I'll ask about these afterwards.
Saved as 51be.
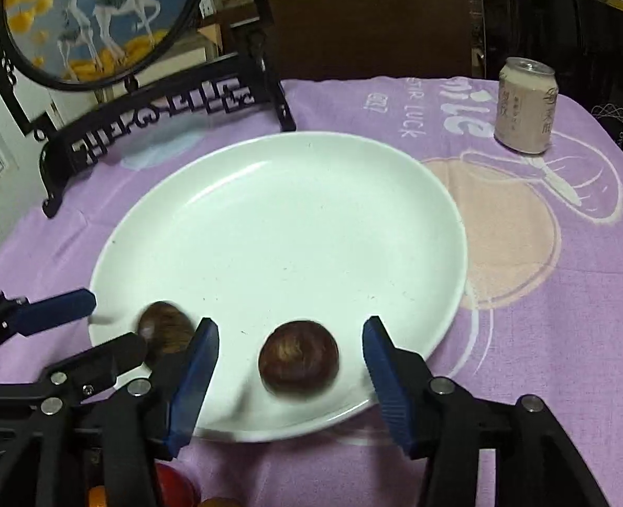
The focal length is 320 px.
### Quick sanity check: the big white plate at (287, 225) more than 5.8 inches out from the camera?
Yes

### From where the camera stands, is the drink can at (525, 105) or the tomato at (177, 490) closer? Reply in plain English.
Pretty sure it's the tomato.

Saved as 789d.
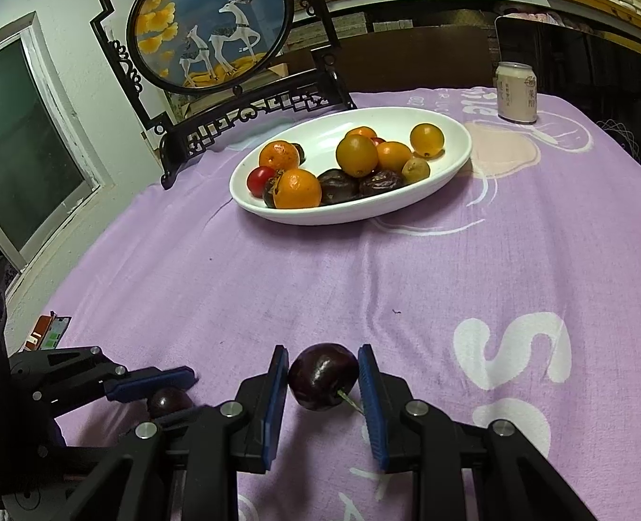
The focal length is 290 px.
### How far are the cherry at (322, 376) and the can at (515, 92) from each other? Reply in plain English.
About 17.1 inches.

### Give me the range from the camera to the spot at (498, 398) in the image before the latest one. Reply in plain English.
About 5.3 inches.

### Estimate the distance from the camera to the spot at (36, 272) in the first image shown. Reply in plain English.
Estimated at 10.8 inches.

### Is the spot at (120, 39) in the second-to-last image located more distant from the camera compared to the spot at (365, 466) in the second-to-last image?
Yes

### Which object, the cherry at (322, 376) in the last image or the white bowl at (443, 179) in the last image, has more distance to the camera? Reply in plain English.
That's the white bowl.

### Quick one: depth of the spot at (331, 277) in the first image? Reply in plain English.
Roughly 8.1 inches from the viewpoint.

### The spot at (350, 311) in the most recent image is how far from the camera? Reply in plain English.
The depth is 7.0 inches.

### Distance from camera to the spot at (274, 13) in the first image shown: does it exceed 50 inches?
No

